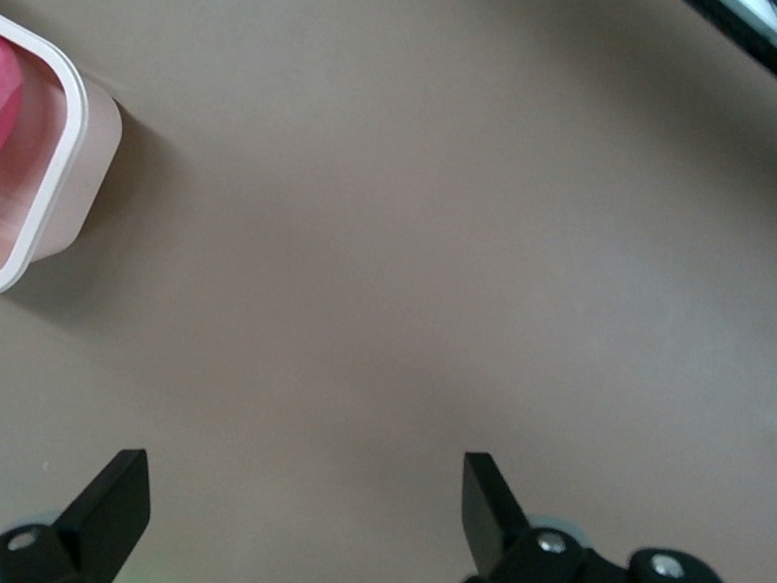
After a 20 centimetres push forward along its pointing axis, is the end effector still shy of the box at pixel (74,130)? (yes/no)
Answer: Yes.
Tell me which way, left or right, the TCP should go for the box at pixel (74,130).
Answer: left
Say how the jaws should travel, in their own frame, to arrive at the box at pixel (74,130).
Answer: 21.3 centimetres to the left; 14.3 centimetres up; 29.9 centimetres forward.
